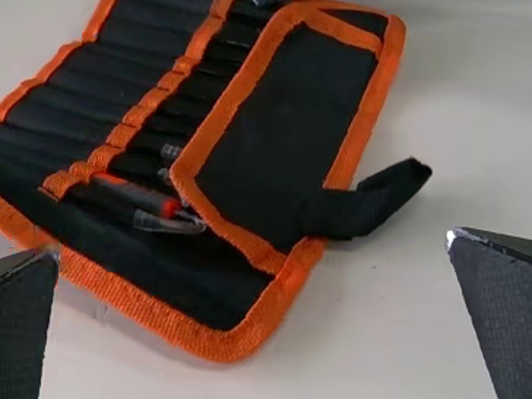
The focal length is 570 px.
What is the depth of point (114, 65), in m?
0.278
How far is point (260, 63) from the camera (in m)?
0.265
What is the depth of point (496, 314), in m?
0.086
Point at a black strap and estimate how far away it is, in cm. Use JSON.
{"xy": [339, 215], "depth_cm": 20.5}
